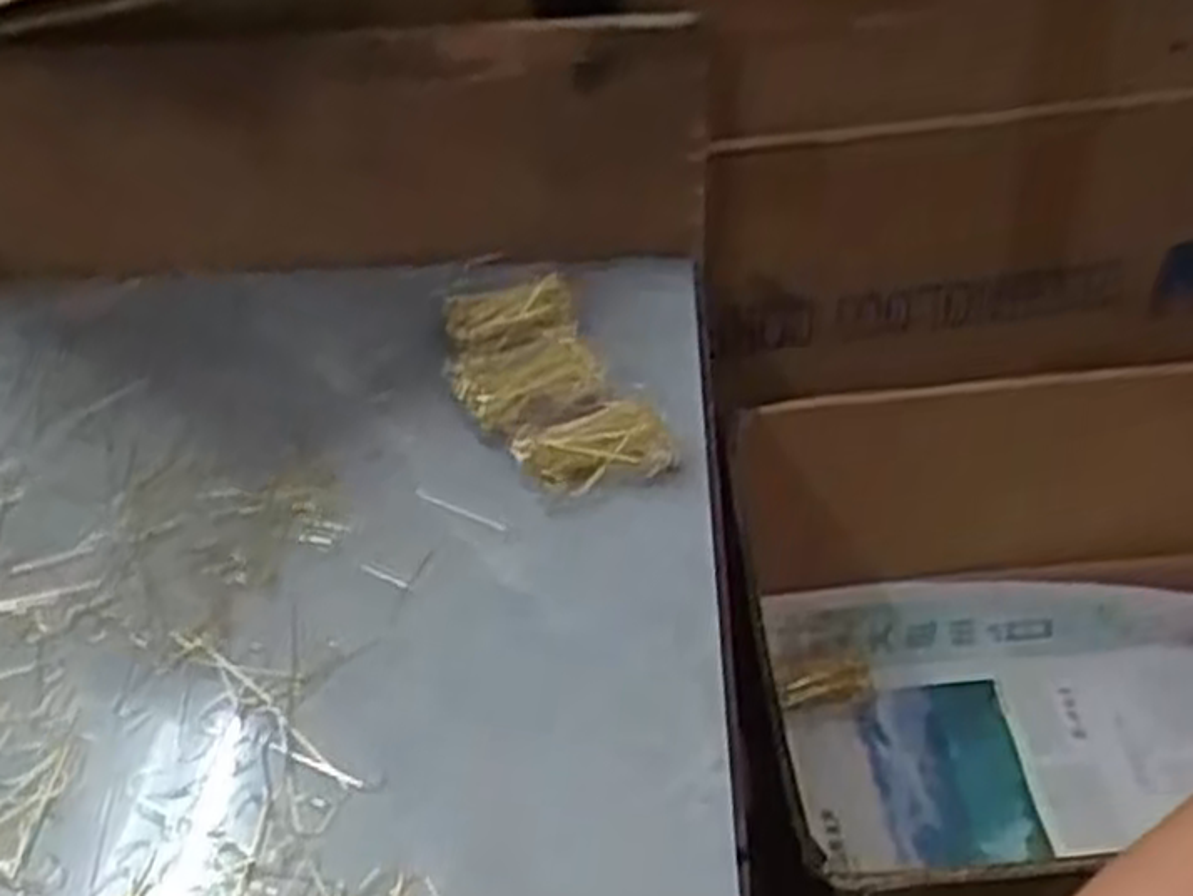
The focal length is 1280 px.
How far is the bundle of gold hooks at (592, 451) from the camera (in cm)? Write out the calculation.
Opposite edges: (524, 473), (667, 426)
Real span ≈ 7.1 cm
Apparent span = √((667 − 524)² + (473 − 426)²) = 151 px
Distance from the camera = focal length × real span / apparent span = 1280 × 7.1 / 151 = 60.2 cm
